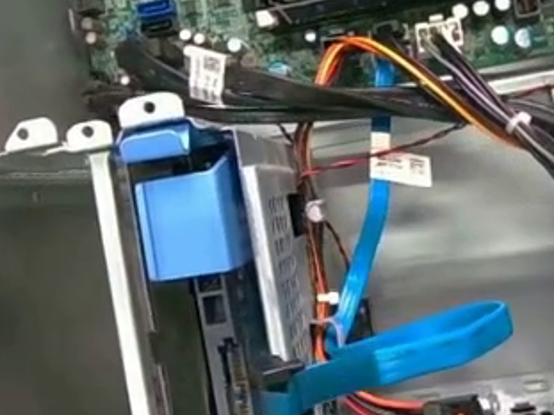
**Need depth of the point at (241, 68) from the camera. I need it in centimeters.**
25.6 cm.

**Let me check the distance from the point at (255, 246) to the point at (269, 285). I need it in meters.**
0.011 m.

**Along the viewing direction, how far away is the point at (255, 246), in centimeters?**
19.3 cm.

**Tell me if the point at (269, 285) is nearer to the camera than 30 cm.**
Yes.

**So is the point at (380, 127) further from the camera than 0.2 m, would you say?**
Yes.

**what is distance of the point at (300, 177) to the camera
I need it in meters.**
0.264 m.

